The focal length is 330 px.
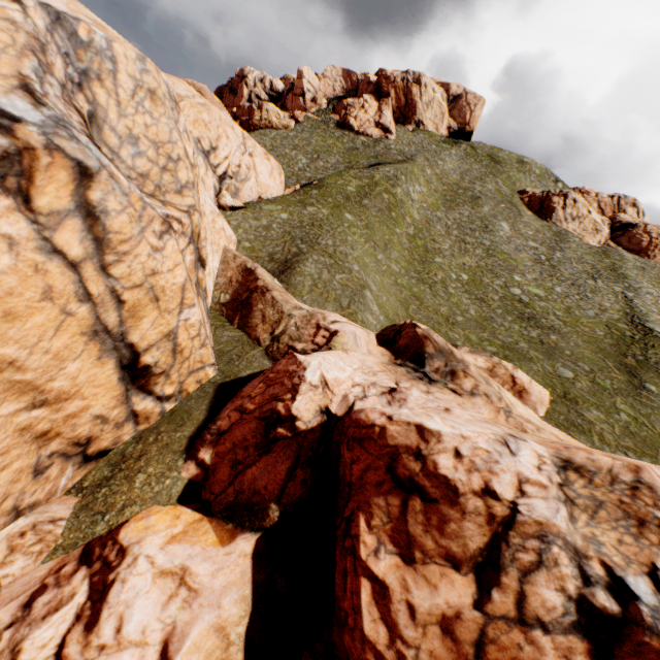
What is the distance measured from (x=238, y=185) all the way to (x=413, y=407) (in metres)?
28.1

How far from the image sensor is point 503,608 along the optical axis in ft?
27.7

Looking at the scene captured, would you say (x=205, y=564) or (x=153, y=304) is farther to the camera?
(x=153, y=304)

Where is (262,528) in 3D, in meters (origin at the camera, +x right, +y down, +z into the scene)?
(-2.31, 6.79, 11.29)

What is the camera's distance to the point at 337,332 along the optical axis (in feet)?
65.2

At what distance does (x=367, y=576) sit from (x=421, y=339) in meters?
14.4

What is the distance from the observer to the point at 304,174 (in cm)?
5303

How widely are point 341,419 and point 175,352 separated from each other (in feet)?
26.3

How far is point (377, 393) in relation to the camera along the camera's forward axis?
52.8ft

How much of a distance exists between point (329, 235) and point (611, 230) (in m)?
55.0

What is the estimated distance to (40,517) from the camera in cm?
1121

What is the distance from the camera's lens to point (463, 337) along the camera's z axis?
91.6 ft

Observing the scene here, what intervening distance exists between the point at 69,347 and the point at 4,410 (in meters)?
2.27

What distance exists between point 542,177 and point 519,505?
8602 centimetres

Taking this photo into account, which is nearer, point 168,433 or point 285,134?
point 168,433

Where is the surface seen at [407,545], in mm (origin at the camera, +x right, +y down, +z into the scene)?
(2308, 6373, 9781)

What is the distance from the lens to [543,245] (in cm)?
4778

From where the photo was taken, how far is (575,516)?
9859 mm

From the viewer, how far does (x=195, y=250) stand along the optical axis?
15555mm

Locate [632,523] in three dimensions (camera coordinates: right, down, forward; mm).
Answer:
(8720, 5571, 9508)

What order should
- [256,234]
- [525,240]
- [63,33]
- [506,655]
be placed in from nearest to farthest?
[506,655]
[63,33]
[256,234]
[525,240]

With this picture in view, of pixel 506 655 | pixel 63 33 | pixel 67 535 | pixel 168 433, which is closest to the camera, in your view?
pixel 506 655

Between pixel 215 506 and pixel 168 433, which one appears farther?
pixel 168 433
